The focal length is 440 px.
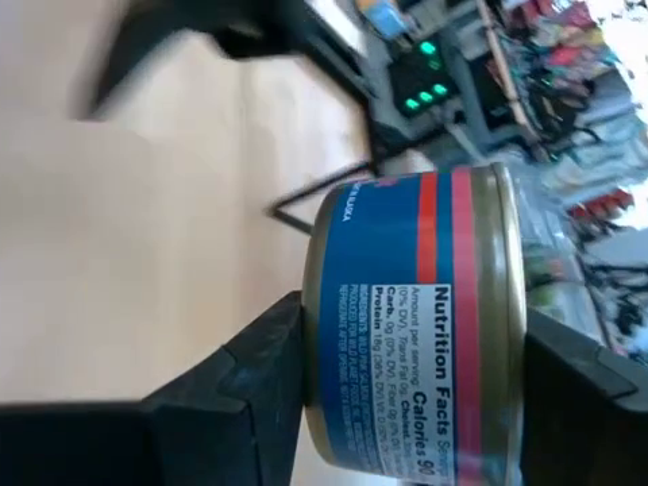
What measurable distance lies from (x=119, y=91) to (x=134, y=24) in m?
0.03

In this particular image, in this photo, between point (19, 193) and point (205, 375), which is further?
point (19, 193)

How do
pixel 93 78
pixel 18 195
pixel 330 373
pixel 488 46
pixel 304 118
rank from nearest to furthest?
1. pixel 330 373
2. pixel 93 78
3. pixel 18 195
4. pixel 304 118
5. pixel 488 46

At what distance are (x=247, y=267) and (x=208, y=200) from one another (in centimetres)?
6.2

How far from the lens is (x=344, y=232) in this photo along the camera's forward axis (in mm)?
94

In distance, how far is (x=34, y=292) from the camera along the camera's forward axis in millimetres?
233

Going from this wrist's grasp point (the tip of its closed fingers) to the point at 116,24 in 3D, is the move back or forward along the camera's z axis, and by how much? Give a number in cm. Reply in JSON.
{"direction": "forward", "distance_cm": 8.1}

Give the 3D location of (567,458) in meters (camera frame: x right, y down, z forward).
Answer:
(0.037, 0.033, 0.065)

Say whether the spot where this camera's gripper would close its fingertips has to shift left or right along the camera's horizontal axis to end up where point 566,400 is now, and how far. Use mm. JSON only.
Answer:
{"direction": "right", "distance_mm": 21}

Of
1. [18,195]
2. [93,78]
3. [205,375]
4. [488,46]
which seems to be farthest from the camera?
[488,46]

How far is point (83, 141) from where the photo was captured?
0.927ft

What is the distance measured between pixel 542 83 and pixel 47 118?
3.88 metres

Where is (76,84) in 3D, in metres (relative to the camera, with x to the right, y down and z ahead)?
(-0.161, -0.103, 0.291)

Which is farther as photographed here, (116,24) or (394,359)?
(116,24)

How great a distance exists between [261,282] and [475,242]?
30.0cm

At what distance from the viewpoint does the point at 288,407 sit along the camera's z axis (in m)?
0.08

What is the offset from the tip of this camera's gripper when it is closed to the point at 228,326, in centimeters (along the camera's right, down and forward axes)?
(-8.6, 4.3, 22.0)

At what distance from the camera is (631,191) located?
3.63 meters

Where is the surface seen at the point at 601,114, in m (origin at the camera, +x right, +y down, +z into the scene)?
(2.315, -1.075, 3.528)

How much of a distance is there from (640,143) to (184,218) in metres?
4.28

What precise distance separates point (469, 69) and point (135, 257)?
11.833ft

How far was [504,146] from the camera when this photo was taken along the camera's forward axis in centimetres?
314.9

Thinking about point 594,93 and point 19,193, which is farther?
point 594,93

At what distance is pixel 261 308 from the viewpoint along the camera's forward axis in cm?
36.0

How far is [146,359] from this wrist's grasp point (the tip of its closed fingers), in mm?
209

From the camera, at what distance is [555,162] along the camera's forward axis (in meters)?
3.67

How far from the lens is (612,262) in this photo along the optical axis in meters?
3.33
